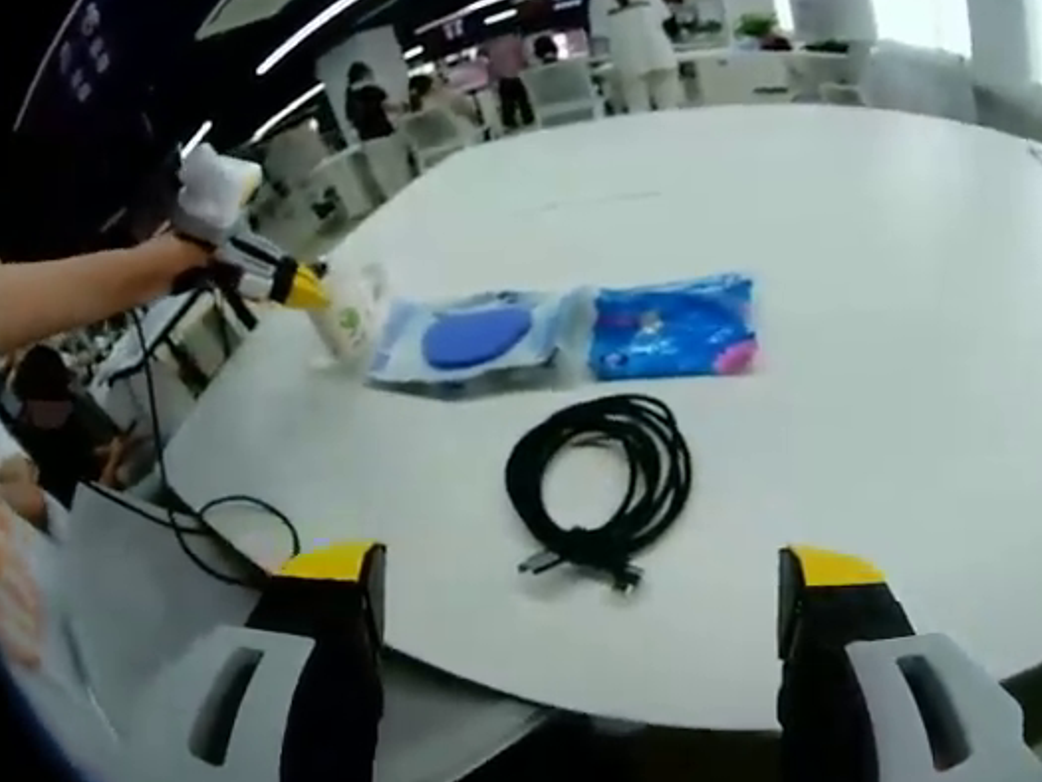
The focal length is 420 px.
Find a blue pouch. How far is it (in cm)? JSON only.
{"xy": [677, 330], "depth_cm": 31.3}
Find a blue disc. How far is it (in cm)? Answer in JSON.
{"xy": [465, 340], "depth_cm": 36.7}
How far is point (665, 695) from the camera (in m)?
0.144
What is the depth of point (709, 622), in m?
0.167
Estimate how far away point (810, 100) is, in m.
2.463
